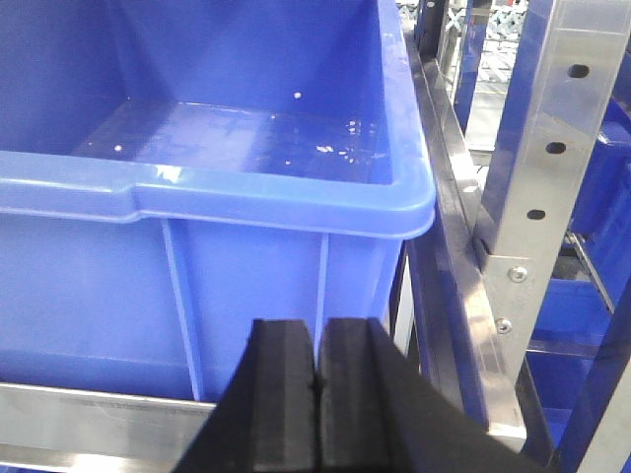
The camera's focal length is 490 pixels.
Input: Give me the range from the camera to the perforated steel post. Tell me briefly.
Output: It's 32.9 centimeters away.
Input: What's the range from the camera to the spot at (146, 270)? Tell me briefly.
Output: Somewhere near 22.8 centimeters.
